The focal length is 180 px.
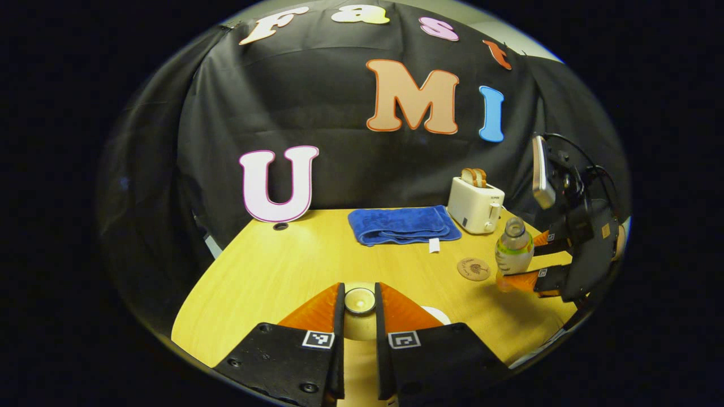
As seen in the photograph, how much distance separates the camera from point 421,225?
1.714 ft

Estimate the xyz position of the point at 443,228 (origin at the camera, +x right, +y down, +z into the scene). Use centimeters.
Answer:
(25.1, 7.0, 50.7)

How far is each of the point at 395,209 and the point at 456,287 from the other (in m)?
0.378

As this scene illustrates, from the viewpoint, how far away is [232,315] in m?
0.204

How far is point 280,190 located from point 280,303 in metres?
0.479

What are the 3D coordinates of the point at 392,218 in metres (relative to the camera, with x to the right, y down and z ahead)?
(0.098, 0.038, 0.563)

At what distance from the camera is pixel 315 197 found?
0.647 metres

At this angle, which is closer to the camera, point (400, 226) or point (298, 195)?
point (400, 226)

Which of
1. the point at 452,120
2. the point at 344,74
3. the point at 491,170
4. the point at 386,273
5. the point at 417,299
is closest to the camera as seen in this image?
the point at 417,299

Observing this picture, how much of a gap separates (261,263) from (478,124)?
856 mm

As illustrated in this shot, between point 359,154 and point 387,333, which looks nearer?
point 387,333

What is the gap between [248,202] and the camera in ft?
1.895

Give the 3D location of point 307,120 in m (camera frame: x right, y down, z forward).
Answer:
(-0.175, -0.324, 0.510)

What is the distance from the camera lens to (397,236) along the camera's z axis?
18.72 inches

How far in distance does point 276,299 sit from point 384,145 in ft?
1.866

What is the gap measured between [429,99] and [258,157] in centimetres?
63.3

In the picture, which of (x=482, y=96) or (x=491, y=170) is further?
(x=491, y=170)

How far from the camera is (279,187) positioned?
24.45 inches

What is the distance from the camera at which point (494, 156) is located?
1.817 ft

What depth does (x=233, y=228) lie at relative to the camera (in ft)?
2.131

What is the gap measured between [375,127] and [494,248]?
55.9 cm

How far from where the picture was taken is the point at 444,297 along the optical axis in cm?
28.4

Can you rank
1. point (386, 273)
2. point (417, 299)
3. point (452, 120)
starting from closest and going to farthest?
point (417, 299), point (386, 273), point (452, 120)
